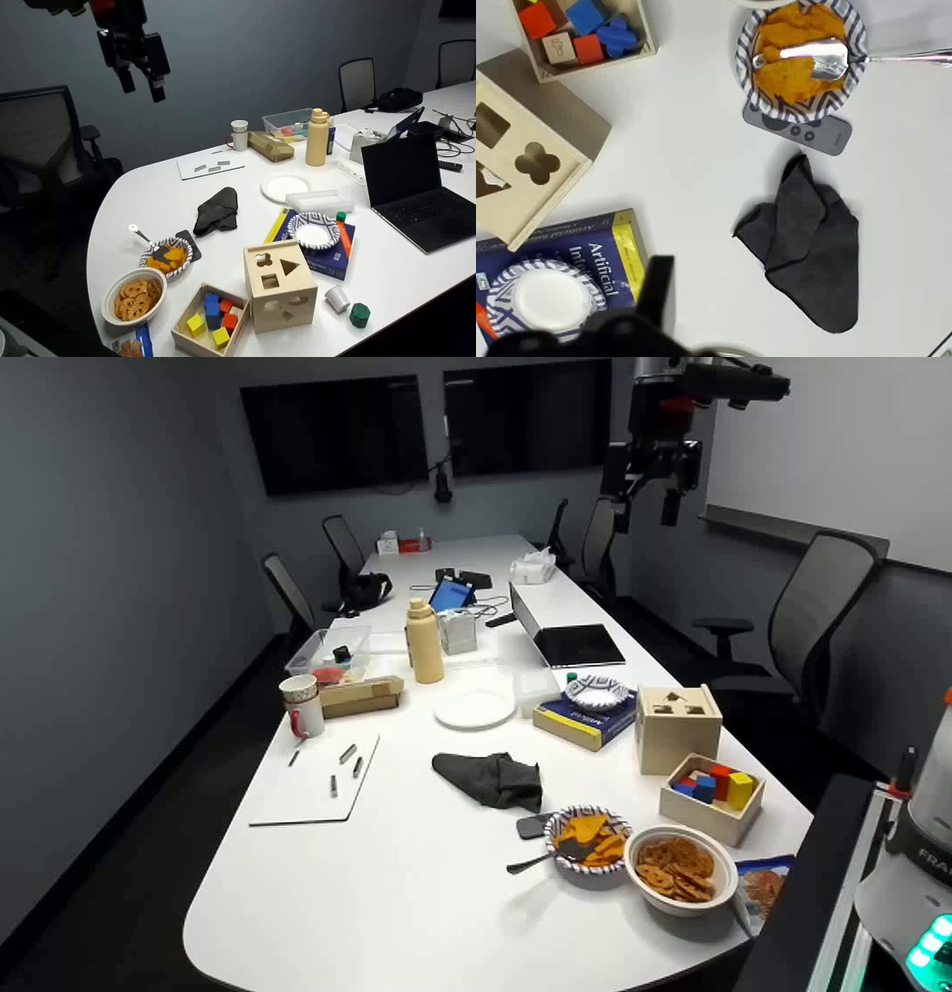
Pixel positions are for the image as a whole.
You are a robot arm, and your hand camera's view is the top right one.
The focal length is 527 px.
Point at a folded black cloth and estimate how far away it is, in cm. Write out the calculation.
Position in the image: (814, 255)
Endpoints: (772, 285), (854, 215)
Apparent span = sqrt((854 - 772)^2 + (285 - 215)^2) = 108 px
Physical span ≈ 14.6 cm
Distance from the camera = focal length * physical span / apparent span = 527 * 14.6 / 108 = 71.2 cm
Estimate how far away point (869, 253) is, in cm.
75.0
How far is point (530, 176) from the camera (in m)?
0.548
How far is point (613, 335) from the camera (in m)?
0.112
